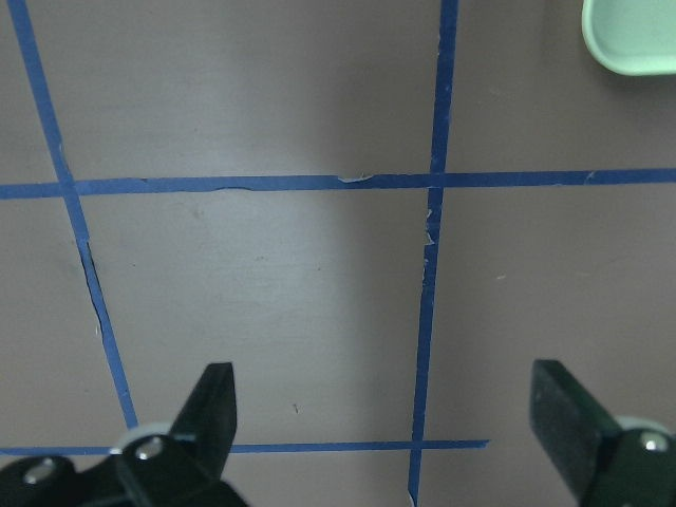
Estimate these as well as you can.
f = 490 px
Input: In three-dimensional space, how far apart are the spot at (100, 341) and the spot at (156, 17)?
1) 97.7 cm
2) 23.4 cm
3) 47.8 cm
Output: 2
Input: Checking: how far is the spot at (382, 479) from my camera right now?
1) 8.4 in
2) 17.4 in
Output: 2
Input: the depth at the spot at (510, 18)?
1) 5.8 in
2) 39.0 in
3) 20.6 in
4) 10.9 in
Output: 4
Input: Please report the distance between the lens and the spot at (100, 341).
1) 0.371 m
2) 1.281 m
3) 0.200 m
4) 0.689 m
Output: 1
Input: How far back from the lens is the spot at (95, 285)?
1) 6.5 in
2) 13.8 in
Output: 2
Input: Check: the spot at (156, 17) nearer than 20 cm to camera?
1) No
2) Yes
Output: 1
